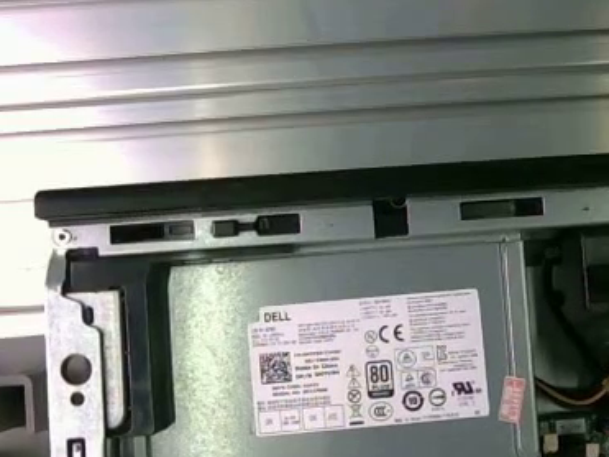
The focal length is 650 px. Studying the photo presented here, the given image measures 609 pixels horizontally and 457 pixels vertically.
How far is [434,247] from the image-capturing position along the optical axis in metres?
0.213

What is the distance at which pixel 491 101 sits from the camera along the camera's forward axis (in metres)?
0.379

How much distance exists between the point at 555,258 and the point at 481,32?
141mm

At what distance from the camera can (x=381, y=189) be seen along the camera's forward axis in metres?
0.207

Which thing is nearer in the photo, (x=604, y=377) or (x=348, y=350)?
(x=348, y=350)

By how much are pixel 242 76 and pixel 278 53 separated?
25 mm

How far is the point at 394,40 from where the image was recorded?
1.275 feet

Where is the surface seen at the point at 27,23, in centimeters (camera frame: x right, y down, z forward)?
(-16.1, -11.9, 41.2)

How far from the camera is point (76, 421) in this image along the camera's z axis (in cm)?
20.5

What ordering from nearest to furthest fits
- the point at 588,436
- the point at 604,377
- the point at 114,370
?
1. the point at 114,370
2. the point at 604,377
3. the point at 588,436

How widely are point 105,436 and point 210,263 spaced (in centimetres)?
6.3

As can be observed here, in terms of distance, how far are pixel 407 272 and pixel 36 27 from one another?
30.4 centimetres

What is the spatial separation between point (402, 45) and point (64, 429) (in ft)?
0.927

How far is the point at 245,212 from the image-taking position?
0.212m

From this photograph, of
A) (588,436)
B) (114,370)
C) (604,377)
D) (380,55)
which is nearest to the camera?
(114,370)

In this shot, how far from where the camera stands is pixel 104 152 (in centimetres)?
39.8

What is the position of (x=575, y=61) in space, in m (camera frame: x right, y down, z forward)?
(0.161, -0.099, 0.377)

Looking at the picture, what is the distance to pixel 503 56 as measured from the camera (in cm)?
38.1

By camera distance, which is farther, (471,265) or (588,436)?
(588,436)

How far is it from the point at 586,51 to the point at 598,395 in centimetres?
20.6

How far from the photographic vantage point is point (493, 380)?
0.207 m

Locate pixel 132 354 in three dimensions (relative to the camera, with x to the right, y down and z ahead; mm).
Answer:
(-53, 40, 209)

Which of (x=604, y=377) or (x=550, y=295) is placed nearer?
(x=604, y=377)
